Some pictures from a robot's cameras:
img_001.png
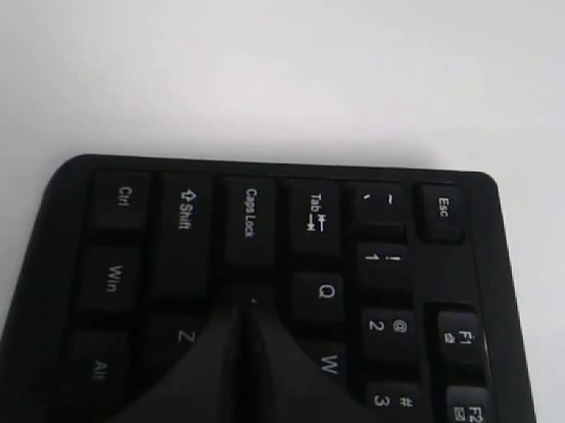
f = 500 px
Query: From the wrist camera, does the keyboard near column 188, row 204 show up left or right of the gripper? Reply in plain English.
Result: Left.
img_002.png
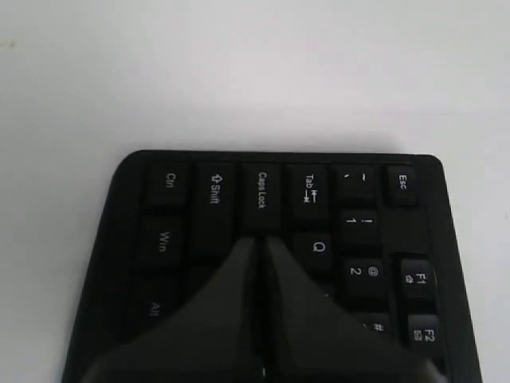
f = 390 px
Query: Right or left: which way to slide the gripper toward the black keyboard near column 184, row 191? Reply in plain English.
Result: Confirmed: left.
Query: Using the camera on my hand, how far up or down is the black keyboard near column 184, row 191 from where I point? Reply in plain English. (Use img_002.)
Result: A correction of 1.3cm up.
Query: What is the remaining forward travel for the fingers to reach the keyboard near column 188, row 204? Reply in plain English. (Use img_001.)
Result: About 3.9cm.
